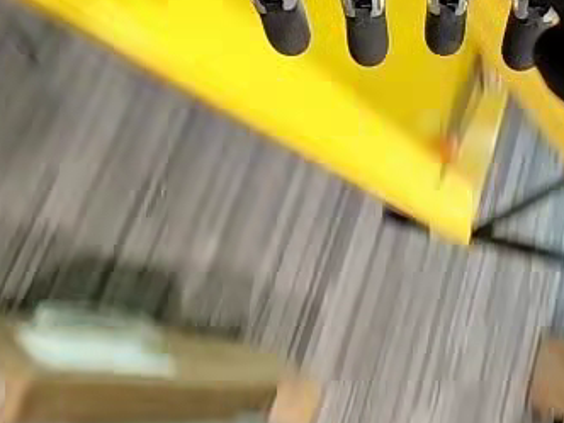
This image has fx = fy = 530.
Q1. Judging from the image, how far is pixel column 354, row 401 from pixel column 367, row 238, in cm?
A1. 29.1 cm.

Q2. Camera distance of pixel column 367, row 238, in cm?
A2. 92.3 cm.

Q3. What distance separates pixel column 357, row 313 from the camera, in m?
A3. 0.933 m.

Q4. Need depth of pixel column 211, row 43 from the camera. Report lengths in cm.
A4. 45.1 cm.

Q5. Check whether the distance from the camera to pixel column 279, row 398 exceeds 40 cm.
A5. Yes.

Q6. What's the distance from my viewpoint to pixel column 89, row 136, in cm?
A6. 60.7 cm.

